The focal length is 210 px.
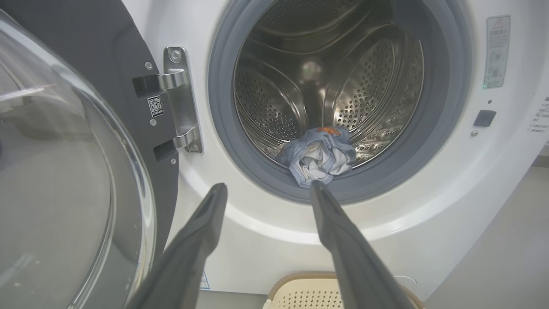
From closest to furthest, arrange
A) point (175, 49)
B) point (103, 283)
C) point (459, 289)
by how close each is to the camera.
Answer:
1. point (103, 283)
2. point (175, 49)
3. point (459, 289)

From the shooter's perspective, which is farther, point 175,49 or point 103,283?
point 175,49

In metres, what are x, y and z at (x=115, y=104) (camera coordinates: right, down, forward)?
(-0.144, -0.055, 0.183)

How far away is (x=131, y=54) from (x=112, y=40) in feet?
0.07

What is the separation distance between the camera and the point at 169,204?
0.27m

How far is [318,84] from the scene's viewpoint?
0.60 m

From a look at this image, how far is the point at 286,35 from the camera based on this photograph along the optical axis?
534 millimetres

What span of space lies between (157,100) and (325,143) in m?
0.28

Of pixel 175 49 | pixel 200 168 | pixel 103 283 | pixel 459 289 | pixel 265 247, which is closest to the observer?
pixel 103 283

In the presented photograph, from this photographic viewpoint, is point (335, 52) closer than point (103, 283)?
No

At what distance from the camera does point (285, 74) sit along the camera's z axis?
23.09 inches

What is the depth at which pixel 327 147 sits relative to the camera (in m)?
0.39

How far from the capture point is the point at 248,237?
0.39 meters

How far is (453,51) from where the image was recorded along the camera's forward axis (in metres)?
0.23

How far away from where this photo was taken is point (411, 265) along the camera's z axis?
407 millimetres

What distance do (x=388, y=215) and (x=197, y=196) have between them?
32.7cm

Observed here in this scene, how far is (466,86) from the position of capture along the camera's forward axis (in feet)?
0.82

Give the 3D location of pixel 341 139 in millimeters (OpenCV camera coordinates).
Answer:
(126, -50, 404)

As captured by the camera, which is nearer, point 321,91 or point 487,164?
point 487,164

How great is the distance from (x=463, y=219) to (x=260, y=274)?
1.282 feet

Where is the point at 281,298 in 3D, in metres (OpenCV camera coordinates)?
(0.010, 0.262, 0.411)

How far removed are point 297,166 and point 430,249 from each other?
0.947 ft

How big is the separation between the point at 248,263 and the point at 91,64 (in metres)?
0.40
